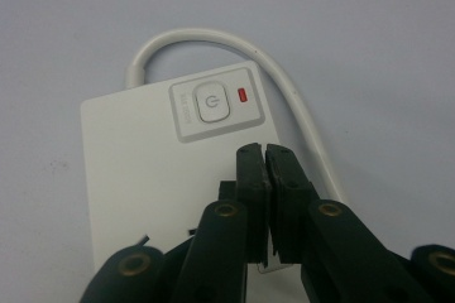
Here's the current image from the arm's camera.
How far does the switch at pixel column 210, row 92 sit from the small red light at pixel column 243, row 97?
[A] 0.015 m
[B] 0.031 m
A
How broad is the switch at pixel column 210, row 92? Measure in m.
0.013 m
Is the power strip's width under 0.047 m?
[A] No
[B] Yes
A
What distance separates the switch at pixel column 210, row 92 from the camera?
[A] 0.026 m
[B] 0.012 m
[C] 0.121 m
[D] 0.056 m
C
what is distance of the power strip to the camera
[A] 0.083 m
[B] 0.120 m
B
